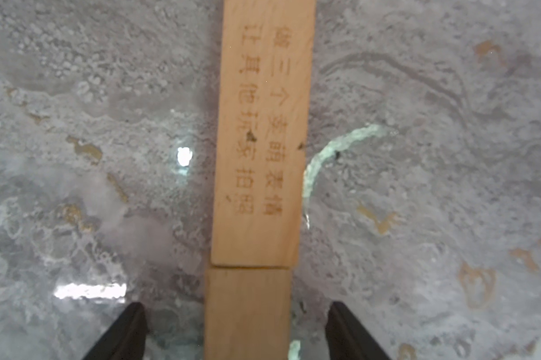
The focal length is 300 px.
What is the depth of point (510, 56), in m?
0.098
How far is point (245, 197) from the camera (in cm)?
8.3
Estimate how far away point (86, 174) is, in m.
0.094
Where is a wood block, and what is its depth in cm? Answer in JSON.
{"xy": [269, 2], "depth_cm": 7.9}
